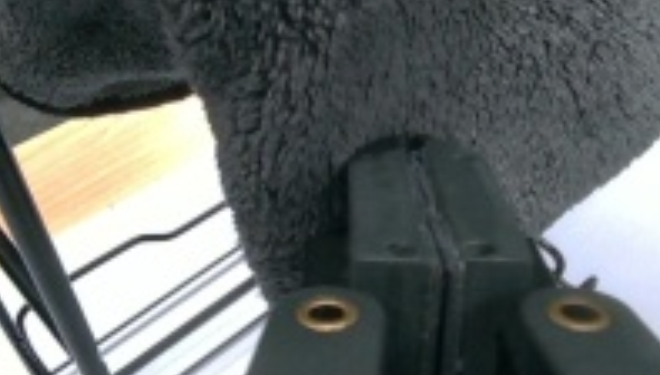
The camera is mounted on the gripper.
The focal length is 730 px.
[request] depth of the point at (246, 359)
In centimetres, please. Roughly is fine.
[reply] Looks like 33cm.
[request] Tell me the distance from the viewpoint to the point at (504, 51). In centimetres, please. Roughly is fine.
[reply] 12cm.
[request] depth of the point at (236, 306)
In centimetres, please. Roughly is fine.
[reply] About 35cm.
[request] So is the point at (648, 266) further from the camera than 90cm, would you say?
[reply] no
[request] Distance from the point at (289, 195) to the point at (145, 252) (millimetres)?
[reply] approx 281mm
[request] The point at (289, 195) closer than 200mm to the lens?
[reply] yes
